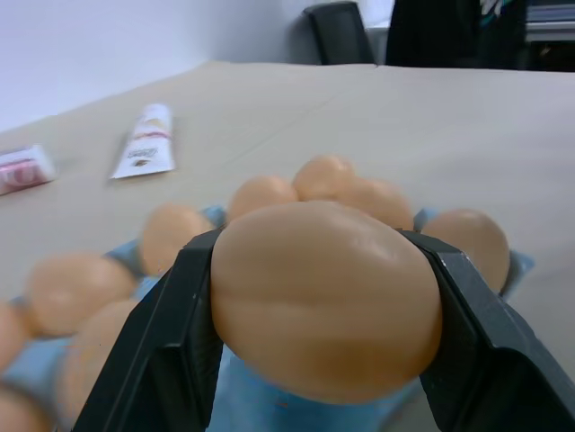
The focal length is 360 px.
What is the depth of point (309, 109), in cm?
49.5
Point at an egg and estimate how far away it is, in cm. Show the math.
Pixel: (326, 301)
Endpoints: (211, 302), (439, 302)
Size in the image = 439 - 211 = 228 px
Actual size ~ 4.5 cm
Distance from the camera = focal length * actual size / size in the image = 360 * 4.5 / 228 = 7.1 cm
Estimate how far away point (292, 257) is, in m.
0.07
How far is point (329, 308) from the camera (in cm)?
6.6
